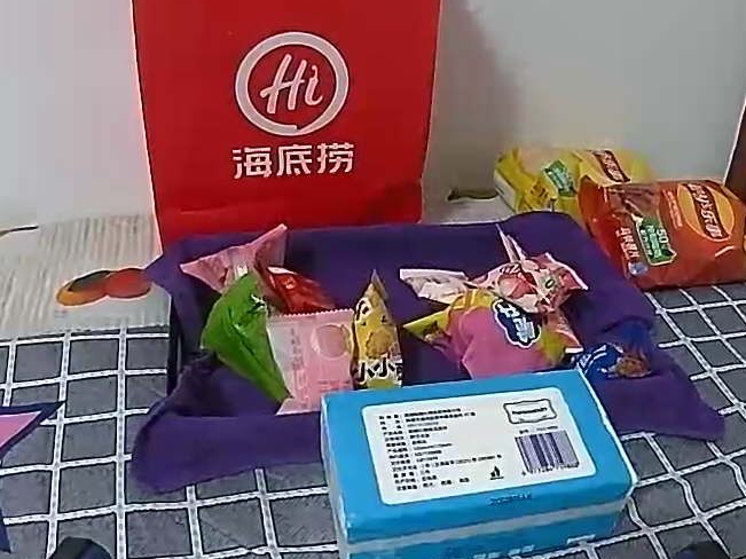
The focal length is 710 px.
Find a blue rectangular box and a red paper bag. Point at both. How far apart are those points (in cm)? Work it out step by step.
Blue rectangular box: pixel (489, 466), depth ≈ 35.4 cm
Red paper bag: pixel (285, 42), depth ≈ 47.3 cm
Difference across the image ≈ 30.8 cm
Depth difference = 47.3 − 35.4 = 11.9 cm
Straight-line distance = √(difference across the image² + depth difference²) = √(30.8² + 11.9²) = 33.0 cm
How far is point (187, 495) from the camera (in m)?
0.397
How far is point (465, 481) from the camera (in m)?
0.347
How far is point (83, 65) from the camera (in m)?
0.546
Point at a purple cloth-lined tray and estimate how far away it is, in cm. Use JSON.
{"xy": [216, 425], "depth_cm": 39.4}
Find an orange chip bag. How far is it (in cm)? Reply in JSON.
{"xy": [674, 234], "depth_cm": 58.3}
